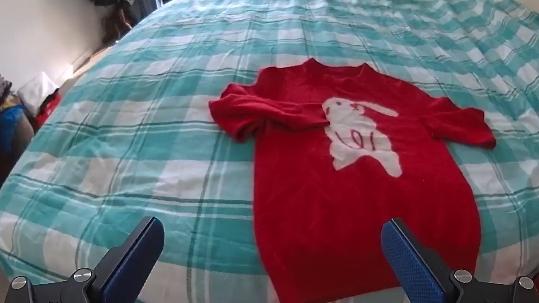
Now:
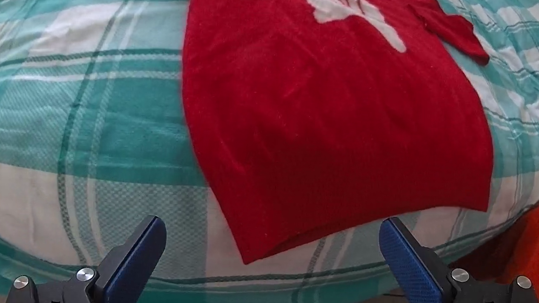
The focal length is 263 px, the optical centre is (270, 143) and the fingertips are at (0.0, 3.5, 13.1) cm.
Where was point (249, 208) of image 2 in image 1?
[287, 286]
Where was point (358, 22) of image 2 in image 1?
[365, 161]
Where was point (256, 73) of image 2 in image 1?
[294, 215]
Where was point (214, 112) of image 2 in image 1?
[271, 239]
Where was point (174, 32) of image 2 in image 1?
[247, 188]
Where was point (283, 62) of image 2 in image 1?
[310, 206]
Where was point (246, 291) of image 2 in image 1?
out of view
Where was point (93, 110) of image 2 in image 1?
[205, 235]
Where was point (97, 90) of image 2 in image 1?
[206, 224]
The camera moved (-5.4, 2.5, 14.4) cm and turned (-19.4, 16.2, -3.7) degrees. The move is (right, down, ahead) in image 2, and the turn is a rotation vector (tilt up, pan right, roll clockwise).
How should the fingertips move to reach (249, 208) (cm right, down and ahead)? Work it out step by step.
In image 1: (287, 286)
Lens distortion: large, but it has little effect on this depth
Corrected for the turn = (287, 286) rotated by (19.4, -16.2, 3.7) degrees = (208, 185)
Disparity in x = 208 - 249 = -41 px
Pixels from centre = 208 - 270 = -62 px
Depth = (focal length × move right - pixels from centre × move ahead) / disparity = (263 × (-5.4) - (-62) × 14.4) / (-41) = (-1420.2 - (-892.8)) / (-41) = -527.4 / (-41) = 12.9 cm
Right of the camera = (x - centre x) × depth / focal length = (249 - 270) × 12.9 / 263 = -1.0 cm
Down from the camera = (y - centre y) × depth / focal length = (208 - 143) × 12.9 / 263 = 3.2 cm
From the fingertips = (right, down, depth) - fingertips = (-1.0, 3.2, 12.9) - (0.0, 3.5, 13.1) = (-1.0, -0.3, -0.2) cm
Between the fingers? yes
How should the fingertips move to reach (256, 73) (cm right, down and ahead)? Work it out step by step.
In image 1: (294, 215)
Lens distortion: too large to triangulate
Depth by eye ≈ 17.0 cm
Right of the camera = (x - centre x) × depth / focal length = (256 - 270) × 17.0 / 263 = -0.9 cm
Down from the camera = (y - centre y) × depth / focal length = (73 - 143) × 17.0 / 263 = -4.5 cm
From the fingertips = (right, down, depth) - fingertips = (-0.9, -4.5, 17.0) - (0.0, 3.5, 13.1) = (-0.9, -8.0, 3.9) cm
Between the fingers? no
